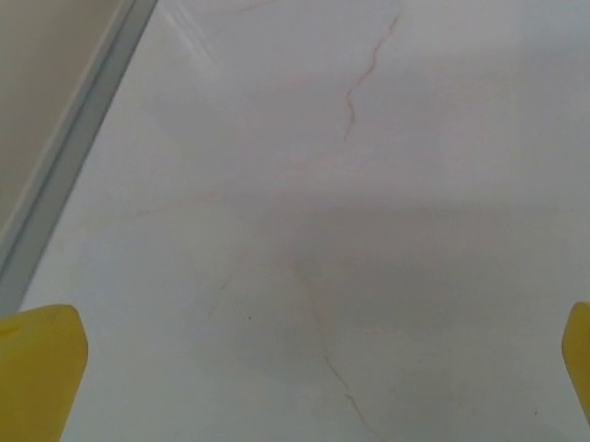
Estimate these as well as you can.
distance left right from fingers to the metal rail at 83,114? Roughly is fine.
7 in to the left

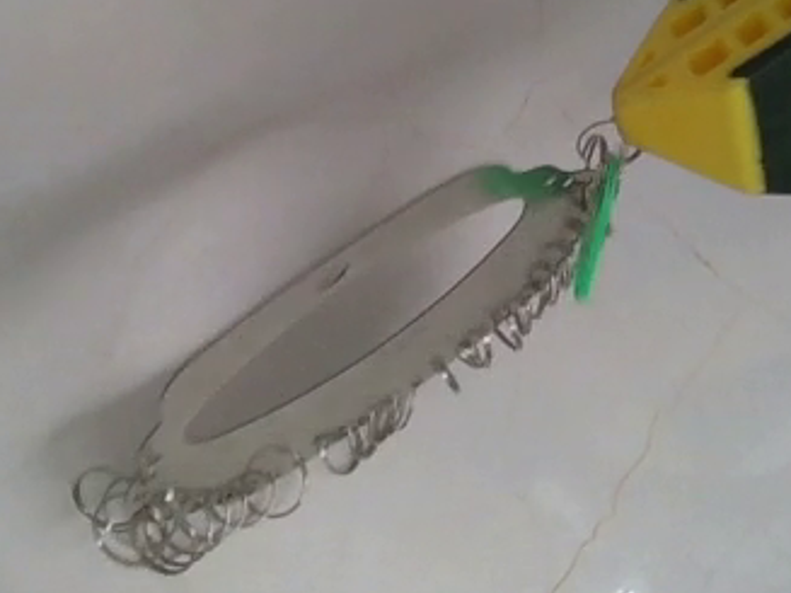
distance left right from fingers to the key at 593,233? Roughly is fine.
3 in to the right

